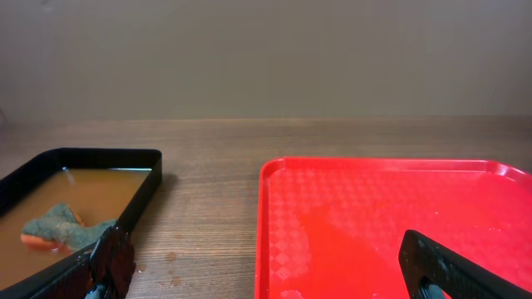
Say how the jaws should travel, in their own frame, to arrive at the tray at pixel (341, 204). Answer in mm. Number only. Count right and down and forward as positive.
101, 154, 224
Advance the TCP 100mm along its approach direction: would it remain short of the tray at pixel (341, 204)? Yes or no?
yes
